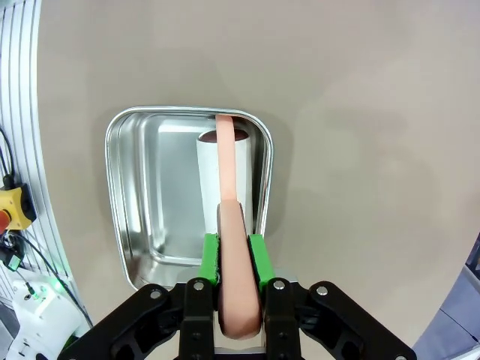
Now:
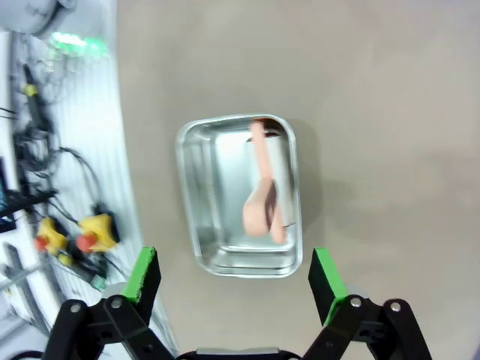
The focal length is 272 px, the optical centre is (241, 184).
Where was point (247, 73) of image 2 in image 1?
[215, 39]
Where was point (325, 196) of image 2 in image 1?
[290, 210]
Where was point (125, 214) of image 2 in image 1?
[40, 187]
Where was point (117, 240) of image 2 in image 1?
[33, 217]
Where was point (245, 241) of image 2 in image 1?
[184, 253]
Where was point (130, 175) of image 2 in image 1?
[43, 159]
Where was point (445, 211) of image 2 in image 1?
[413, 234]
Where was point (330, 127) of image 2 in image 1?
[313, 130]
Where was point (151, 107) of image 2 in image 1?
[72, 70]
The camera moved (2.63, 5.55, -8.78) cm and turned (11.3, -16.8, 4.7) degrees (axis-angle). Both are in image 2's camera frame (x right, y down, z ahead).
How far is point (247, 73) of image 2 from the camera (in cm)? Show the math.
In image 1: (215, 39)
Lens distortion: too large to triangulate
Depth: about 31.5 cm
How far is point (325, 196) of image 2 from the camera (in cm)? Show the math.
In image 1: (290, 210)
Lens distortion: small
With the camera's turn undone = (290, 210) rotated by (-11.3, 16.8, -4.7) degrees = (389, 264)
Disparity in y = 264 - 196 = 68 px
Pixels from centre = 264 - 184 = 80 px
Depth = (focal length * move down - pixels from centre * move ahead) / disparity = (272 * 5.55 - 80 * (-8.78)) / 68 = (1509.6 - (-702.4)) / 68 = 2212 / 68 = 32.5 cm
